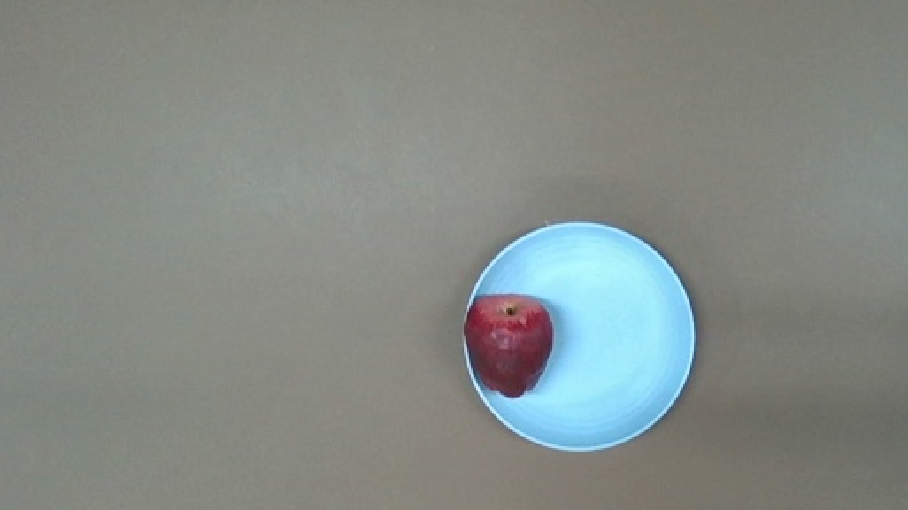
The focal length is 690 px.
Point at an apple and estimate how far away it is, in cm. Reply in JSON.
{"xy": [510, 335], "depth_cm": 55.2}
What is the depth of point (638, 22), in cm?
57.3
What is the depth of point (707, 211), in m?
0.594
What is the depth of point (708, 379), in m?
0.617
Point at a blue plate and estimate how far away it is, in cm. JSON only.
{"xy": [620, 362], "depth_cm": 61.2}
